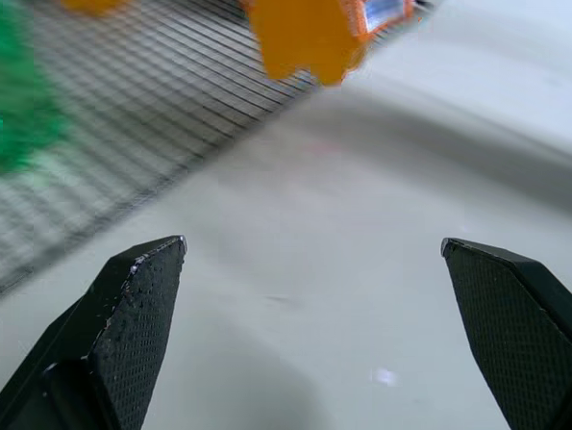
How far is the spot at 527,123 from me, looking through this camera?

26.3 centimeters.

What is the direct line distance between the spot at 527,123 and the spot at 196,48?

24.9 centimeters.

Depth estimate for the spot at 286,182, please.

20.7 centimeters.

